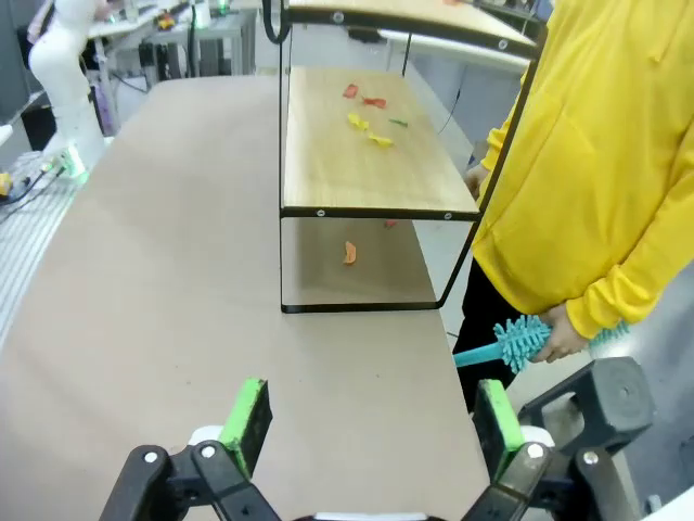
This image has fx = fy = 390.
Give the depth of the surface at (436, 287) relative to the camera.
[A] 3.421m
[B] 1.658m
[B]
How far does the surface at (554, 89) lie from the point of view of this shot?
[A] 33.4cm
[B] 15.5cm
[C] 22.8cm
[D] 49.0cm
[D]
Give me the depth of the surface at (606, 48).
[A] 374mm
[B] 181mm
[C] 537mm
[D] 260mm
[A]
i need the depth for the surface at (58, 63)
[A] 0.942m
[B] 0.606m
[B]
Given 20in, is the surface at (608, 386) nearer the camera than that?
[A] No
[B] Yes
[A]
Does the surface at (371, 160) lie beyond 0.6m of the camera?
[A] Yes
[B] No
[B]
